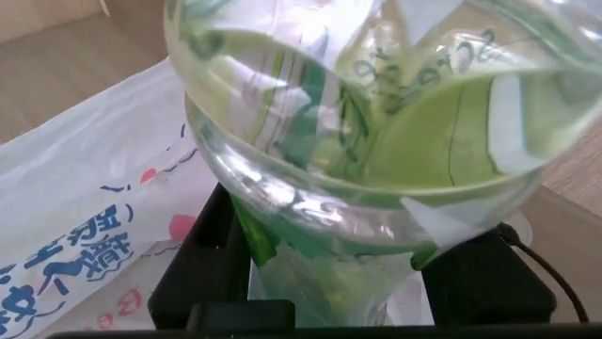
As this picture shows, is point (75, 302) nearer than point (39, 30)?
Yes

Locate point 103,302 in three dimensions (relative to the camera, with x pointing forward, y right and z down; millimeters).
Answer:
(199, -130, 89)

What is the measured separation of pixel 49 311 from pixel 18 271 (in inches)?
1.24

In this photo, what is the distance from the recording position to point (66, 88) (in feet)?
1.08

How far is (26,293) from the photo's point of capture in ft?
0.61

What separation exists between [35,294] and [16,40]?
1.183ft

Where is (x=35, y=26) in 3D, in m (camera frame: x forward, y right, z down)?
(0.402, -0.353, -0.188)

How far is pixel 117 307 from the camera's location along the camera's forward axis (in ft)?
0.65

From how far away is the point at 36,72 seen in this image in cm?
34.4

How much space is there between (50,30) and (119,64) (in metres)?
0.13

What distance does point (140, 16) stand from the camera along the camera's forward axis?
1.466ft

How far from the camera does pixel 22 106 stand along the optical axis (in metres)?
0.31

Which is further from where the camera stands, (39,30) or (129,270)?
(39,30)

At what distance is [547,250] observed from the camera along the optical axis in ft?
0.86

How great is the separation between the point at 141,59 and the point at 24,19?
6.85 inches

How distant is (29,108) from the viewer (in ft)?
1.00

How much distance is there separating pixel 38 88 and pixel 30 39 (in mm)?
113

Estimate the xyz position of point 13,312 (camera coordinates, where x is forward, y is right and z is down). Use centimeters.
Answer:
(18.2, -17.3, 8.7)

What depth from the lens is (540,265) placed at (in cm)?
25.5

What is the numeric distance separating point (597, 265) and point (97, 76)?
52.9cm
